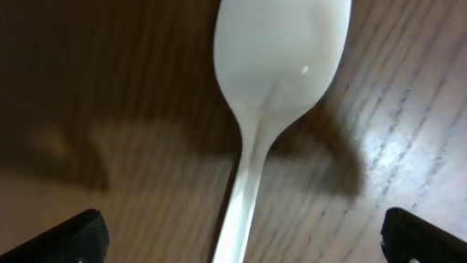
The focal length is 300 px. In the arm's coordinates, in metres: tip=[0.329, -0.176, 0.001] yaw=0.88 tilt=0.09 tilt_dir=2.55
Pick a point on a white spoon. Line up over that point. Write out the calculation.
White spoon: pixel (284, 8)
Going straight down, the gripper lands at: (239, 208)
Gap right in the picture ~ 0.013 m
Gap up in the picture ~ 0.068 m
Picture right, in the arm's axes = (cos(yaw), sin(yaw)) = (cos(0.88), sin(0.88)) = (0.637, 0.771)
Picture up, in the arm's axes = (-sin(yaw), cos(yaw)) = (-0.771, 0.637)
Move = gap right * picture right + gap up * picture up = 0.013 * (0.637, 0.771) + 0.068 * (-0.771, 0.637) = (-0.044, 0.053) m
Goal = tip + move = (0.329, -0.176) + (-0.044, 0.053) = (0.285, -0.123) m
Distance to move = sqrt((-0.044)**2 + 0.053**2) = 0.069 m
Lined up before the move (within 0.02 m)? 0.069 >= 0.02, so no
